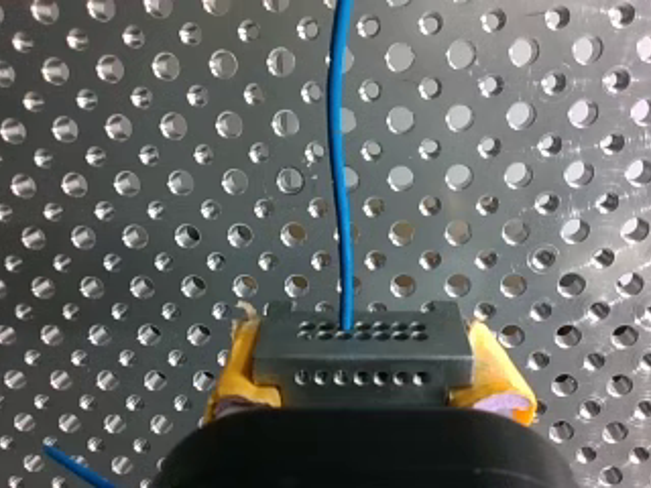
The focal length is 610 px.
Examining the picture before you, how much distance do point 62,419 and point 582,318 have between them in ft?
0.703

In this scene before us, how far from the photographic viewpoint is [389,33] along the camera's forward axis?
0.668ft

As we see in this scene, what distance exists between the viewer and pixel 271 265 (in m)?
0.233

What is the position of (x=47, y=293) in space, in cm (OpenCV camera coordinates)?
(-10.9, 2.0, 24.6)

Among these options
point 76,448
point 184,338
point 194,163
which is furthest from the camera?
point 76,448

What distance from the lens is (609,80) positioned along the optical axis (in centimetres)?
20.1

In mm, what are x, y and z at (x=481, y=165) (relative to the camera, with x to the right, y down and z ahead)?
(54, -27, 211)

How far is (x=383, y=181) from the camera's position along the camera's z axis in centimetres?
21.7

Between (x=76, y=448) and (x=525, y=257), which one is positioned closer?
(x=525, y=257)

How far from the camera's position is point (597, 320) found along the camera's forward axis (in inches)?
8.69

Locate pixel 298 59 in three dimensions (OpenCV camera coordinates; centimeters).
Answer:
(-0.9, -6.2, 20.9)

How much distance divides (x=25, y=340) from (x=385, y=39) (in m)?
0.183

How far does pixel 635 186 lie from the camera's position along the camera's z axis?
206 millimetres

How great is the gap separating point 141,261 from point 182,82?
0.069 metres

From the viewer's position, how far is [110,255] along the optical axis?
9.37 inches

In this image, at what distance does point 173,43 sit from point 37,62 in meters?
0.050

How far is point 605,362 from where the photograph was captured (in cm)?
22.5

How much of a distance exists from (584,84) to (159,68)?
0.471 ft

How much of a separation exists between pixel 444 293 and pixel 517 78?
0.260ft

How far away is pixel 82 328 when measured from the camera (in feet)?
0.814

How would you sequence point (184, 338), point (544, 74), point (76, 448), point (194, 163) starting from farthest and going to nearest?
point (76, 448) → point (184, 338) → point (194, 163) → point (544, 74)

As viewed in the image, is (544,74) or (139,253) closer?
(544,74)
